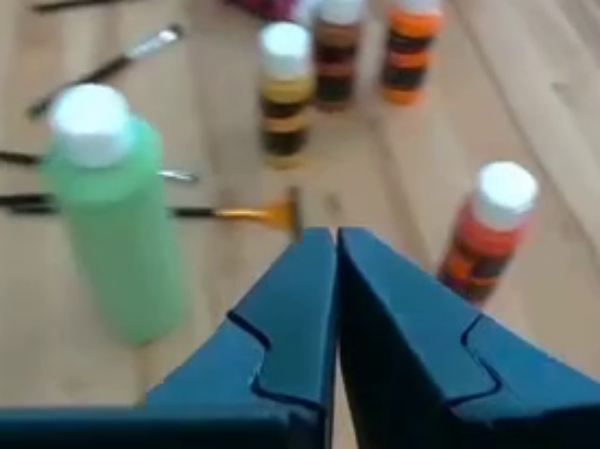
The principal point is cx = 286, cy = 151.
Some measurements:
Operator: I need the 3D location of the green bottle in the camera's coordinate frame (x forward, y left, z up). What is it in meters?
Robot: [0.284, 0.072, -0.006]
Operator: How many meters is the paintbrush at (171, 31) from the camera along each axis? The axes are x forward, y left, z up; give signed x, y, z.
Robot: [0.549, 0.086, 0.085]
